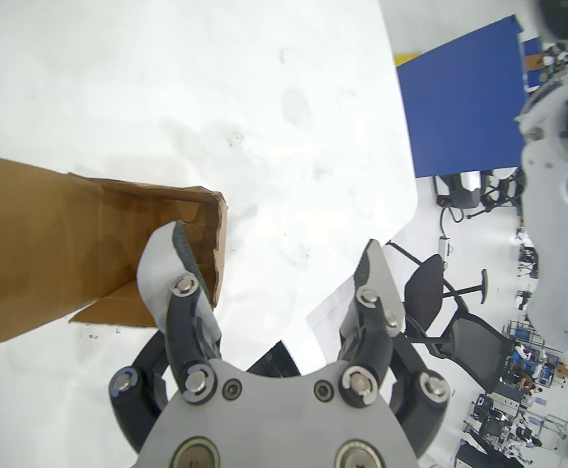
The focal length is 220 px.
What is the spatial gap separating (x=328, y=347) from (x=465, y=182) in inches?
72.12

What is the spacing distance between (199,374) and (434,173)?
149.9 centimetres

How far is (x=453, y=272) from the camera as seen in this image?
2681mm

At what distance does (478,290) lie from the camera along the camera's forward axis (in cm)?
133.4

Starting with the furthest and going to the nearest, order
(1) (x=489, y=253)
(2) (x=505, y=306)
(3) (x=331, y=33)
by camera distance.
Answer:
(2) (x=505, y=306)
(1) (x=489, y=253)
(3) (x=331, y=33)

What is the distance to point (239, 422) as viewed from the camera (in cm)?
5.1

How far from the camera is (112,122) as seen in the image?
192mm

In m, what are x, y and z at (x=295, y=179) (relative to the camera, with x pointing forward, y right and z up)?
(0.321, 0.016, 0.080)

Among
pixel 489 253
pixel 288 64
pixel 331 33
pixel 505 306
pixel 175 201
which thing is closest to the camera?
pixel 175 201

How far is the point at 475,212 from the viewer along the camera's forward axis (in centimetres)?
282.4

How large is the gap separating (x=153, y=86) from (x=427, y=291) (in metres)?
1.543

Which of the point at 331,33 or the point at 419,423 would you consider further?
the point at 331,33

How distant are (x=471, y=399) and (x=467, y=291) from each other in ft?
15.994

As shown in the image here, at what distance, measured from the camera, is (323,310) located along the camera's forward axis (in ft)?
4.502

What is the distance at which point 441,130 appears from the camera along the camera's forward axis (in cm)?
111.2

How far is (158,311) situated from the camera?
0.079m

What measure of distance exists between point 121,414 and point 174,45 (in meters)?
0.308

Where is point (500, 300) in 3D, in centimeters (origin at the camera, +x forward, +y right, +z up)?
(442.8, 465.4, -141.9)

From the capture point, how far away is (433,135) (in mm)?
1152

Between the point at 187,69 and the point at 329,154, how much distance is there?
8.96 inches

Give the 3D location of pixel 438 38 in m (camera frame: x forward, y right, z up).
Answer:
(2.211, 1.663, 2.111)

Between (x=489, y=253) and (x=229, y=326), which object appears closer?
(x=229, y=326)
